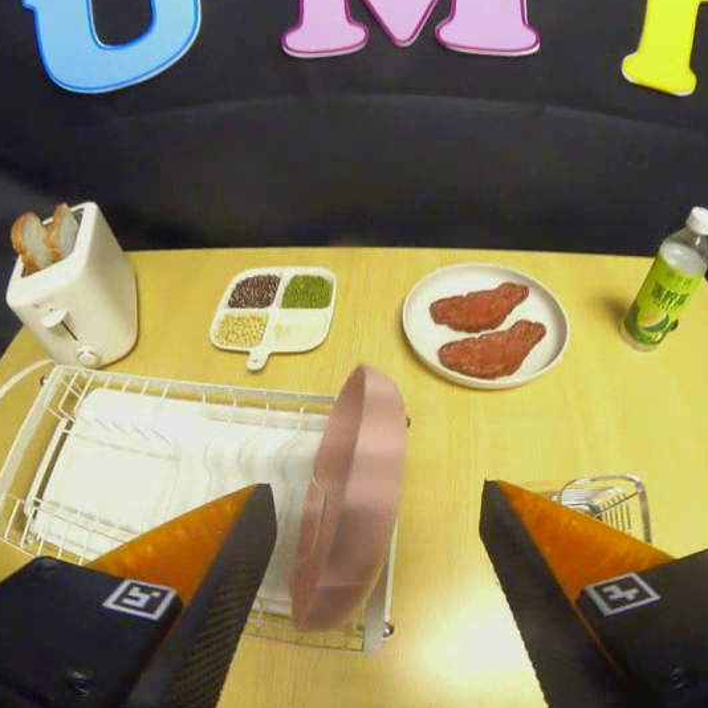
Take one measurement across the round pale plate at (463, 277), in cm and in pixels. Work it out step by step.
Actual size ~ 20.7 cm
Edges: (403, 325), (568, 325)
Size in the image = 568 - 403 = 165 px
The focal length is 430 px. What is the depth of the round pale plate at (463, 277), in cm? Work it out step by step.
Distance from the camera = focal length * actual size / size in the image = 430 * 20.7 / 165 = 53.9 cm
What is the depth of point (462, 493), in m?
0.37
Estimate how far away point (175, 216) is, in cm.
68.7
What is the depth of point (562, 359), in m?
0.49
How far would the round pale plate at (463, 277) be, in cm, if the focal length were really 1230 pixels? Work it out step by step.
Distance from the camera = focal length * actual size / size in the image = 1230 * 20.7 / 165 = 154.3 cm
